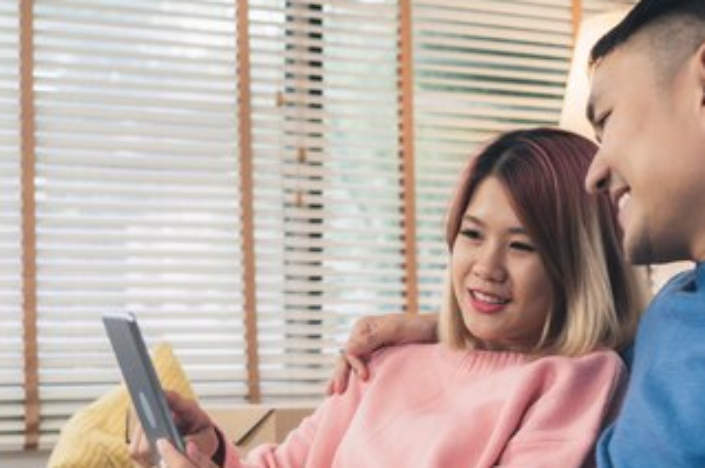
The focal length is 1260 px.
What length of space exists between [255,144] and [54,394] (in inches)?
33.2

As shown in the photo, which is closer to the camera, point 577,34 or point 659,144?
point 659,144

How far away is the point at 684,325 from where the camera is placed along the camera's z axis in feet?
3.65

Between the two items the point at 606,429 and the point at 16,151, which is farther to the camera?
the point at 16,151

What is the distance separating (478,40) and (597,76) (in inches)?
98.2

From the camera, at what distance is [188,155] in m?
3.33

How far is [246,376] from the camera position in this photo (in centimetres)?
329

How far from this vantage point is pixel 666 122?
114cm

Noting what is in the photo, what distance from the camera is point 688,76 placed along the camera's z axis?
114 cm

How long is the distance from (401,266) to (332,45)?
64cm

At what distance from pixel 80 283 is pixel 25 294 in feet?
0.46

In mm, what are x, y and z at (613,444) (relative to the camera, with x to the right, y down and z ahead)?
(239, 193, 1143)

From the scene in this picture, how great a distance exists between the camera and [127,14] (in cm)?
332

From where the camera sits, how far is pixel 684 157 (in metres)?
1.12

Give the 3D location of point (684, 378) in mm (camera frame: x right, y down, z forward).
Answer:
(275, 120, 1036)

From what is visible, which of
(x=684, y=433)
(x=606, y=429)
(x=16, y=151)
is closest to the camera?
(x=684, y=433)

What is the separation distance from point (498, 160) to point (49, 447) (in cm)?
186

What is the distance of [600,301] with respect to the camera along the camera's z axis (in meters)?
1.49

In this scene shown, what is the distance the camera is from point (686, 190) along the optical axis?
112 cm

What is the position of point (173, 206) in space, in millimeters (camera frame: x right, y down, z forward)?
(-463, -70, 3277)

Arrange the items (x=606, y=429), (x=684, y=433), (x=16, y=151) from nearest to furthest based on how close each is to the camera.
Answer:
(x=684, y=433), (x=606, y=429), (x=16, y=151)

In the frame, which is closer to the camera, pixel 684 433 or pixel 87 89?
pixel 684 433

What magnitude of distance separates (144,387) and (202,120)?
191cm
